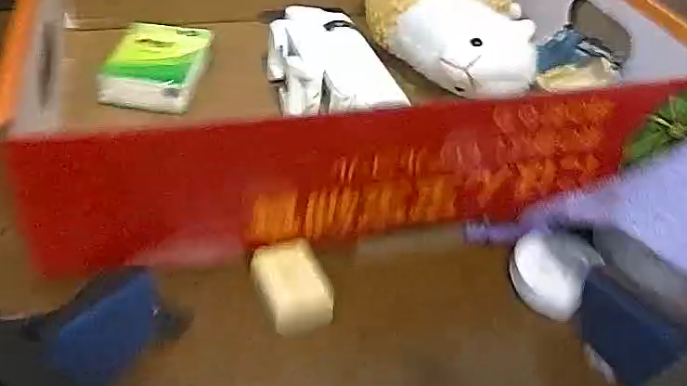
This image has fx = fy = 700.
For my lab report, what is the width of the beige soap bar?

25 mm.

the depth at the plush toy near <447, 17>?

370 mm.

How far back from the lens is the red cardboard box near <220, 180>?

234 mm.

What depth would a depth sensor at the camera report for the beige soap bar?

242 mm.

